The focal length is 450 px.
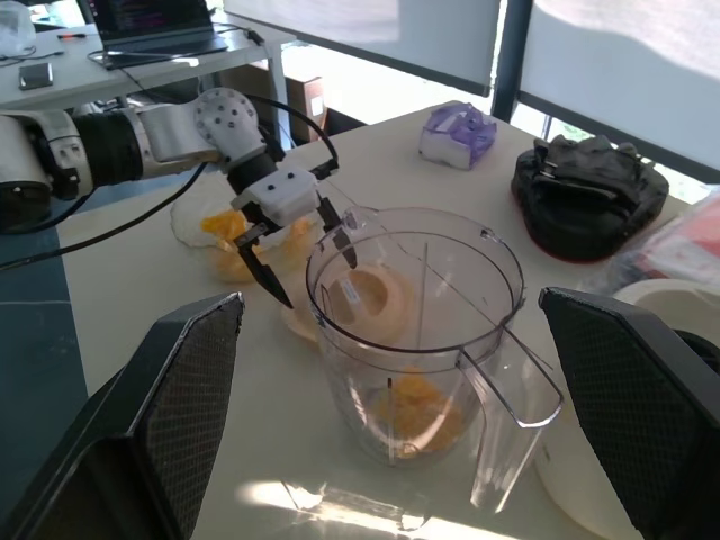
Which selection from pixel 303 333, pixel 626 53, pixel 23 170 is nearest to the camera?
pixel 23 170

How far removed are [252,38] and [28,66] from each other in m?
0.66

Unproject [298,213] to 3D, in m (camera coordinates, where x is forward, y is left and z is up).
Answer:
(0.356, 0.044, 0.047)

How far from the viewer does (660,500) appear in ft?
0.21

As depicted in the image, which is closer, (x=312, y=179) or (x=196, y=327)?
(x=196, y=327)

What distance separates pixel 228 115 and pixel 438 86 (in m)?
0.93

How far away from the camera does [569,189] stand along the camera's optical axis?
52.4 centimetres

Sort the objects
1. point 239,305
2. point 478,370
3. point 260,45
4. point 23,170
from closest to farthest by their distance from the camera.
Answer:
point 239,305, point 478,370, point 23,170, point 260,45

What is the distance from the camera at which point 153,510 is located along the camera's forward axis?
0.202ft

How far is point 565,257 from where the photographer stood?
0.53m

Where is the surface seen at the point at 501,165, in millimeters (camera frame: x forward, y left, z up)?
(707, -237, 169)

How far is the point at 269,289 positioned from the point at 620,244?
1.358 feet

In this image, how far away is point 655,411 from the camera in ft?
0.21

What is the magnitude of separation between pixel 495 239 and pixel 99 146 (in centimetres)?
29.9

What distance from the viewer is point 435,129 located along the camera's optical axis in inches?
27.67

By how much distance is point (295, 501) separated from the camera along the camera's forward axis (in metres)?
0.34

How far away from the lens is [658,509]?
0.215 ft

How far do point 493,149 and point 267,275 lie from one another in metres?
0.52

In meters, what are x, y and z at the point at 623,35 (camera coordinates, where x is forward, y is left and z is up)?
(0.799, -0.496, 0.433)

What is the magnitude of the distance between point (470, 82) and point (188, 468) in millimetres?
1180

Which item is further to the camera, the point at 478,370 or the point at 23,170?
the point at 23,170

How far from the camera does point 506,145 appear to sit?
2.475ft

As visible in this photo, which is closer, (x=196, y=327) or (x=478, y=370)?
(x=196, y=327)
